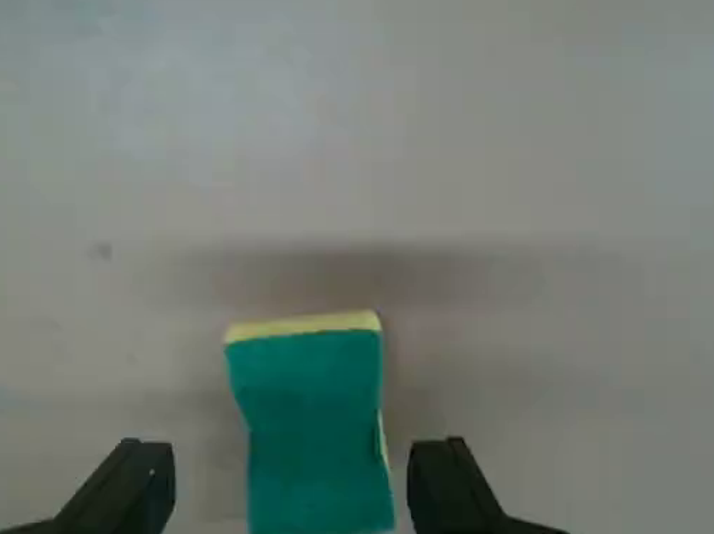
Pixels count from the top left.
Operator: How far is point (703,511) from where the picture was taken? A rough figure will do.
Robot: The camera is separated from point (703,511) by 29 cm.
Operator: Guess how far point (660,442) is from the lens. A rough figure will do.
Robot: The estimated depth of point (660,442) from the camera is 28 cm.
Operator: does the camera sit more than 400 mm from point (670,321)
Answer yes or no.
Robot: no
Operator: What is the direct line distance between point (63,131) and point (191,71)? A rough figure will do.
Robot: The distance from point (63,131) to point (191,71) is 6 cm.
